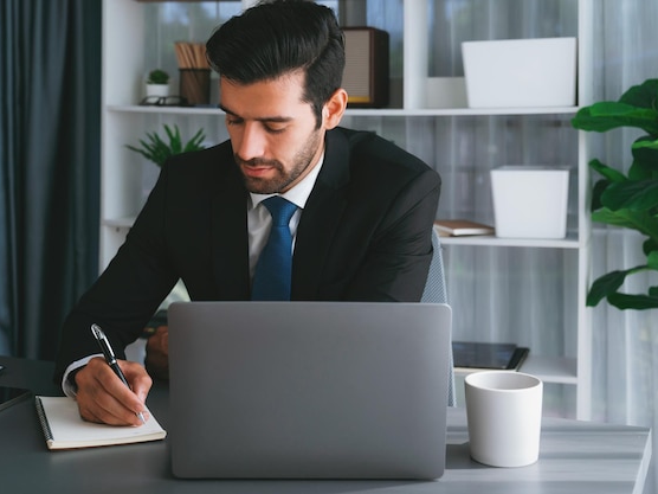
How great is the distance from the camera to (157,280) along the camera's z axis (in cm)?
187

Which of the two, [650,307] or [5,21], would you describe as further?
[5,21]

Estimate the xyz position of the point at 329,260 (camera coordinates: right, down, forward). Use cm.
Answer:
(0, 2, 178)

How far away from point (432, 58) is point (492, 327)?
0.88 meters

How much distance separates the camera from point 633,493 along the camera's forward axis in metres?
1.17

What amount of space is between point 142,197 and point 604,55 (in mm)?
1605

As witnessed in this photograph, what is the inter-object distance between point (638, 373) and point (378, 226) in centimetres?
154

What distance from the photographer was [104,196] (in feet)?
10.4

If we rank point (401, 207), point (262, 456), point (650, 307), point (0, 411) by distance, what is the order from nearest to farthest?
1. point (262, 456)
2. point (0, 411)
3. point (401, 207)
4. point (650, 307)

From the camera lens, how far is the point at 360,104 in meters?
2.91

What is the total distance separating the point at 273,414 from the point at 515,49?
5.84ft

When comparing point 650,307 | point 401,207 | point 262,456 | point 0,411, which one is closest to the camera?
point 262,456

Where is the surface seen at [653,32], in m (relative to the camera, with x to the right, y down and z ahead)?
(0.95, -0.63, 2.85)

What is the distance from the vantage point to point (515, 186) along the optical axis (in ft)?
8.87

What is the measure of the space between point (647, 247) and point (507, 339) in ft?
1.97

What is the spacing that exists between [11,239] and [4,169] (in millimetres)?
232

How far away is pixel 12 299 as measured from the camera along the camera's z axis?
3249 millimetres

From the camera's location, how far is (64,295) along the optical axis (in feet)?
10.8

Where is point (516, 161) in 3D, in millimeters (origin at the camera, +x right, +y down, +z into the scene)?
(585, -266, 3034)

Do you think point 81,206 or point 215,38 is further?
point 81,206

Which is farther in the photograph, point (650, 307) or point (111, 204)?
point (111, 204)

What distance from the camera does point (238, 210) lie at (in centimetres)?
179

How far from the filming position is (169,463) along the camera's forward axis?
1245 millimetres
